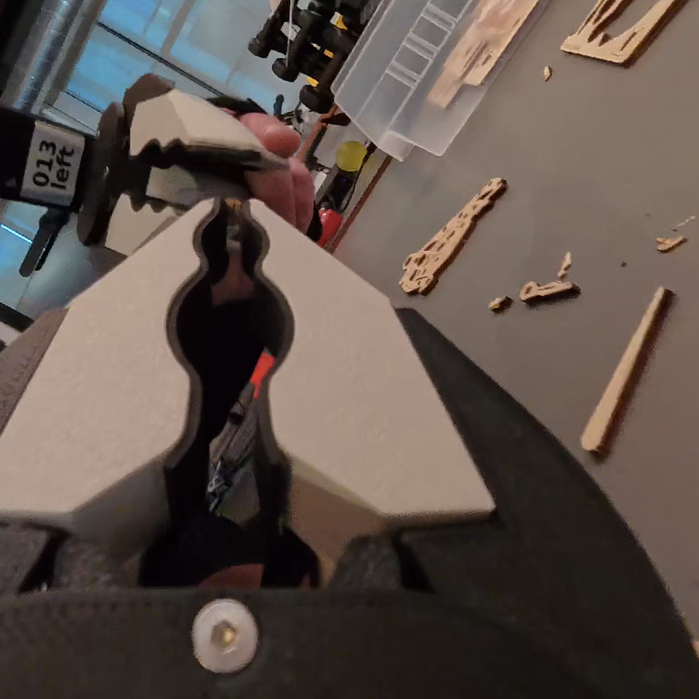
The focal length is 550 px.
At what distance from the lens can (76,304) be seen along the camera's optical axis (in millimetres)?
88

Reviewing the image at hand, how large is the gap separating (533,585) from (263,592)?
2.9 centimetres

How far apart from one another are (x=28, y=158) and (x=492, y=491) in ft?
0.858

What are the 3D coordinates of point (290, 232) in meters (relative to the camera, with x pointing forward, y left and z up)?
(0.113, 0.013, 0.025)

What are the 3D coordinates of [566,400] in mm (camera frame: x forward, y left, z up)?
(204, -67, -13)

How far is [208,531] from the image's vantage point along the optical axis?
12.36 inches

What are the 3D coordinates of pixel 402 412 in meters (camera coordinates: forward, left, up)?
(0.082, -0.006, -0.008)

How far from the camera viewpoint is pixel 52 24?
11.746ft

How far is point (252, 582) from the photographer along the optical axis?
293mm

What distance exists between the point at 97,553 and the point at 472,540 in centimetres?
4.1

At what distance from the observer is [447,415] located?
0.272 feet

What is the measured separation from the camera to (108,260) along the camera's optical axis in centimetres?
22.7

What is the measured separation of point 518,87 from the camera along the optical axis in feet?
1.250

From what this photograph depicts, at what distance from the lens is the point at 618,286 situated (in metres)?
0.208

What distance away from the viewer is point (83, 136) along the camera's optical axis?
258 mm

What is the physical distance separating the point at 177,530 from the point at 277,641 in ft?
0.841

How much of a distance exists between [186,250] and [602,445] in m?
0.132
